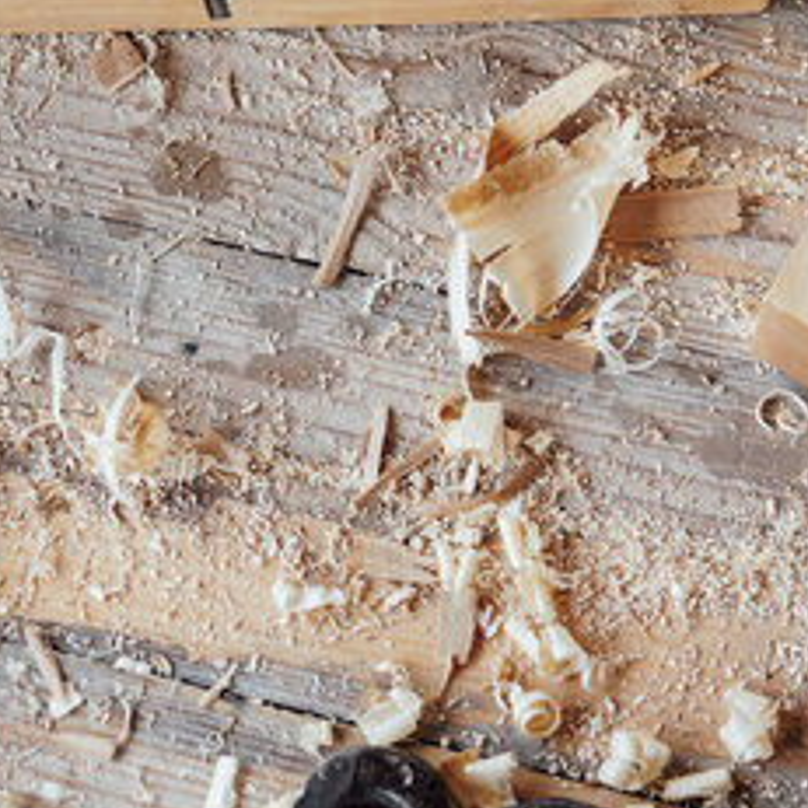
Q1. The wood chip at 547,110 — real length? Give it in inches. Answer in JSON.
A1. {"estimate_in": 1.5}

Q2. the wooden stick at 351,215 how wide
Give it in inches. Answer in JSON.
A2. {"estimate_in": 0.2}

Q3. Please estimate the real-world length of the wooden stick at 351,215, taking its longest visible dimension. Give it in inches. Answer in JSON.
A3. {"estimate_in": 1.3}

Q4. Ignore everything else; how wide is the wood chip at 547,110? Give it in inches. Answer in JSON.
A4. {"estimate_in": 0.4}

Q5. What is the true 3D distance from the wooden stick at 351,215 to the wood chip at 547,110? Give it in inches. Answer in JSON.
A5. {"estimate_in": 1.9}

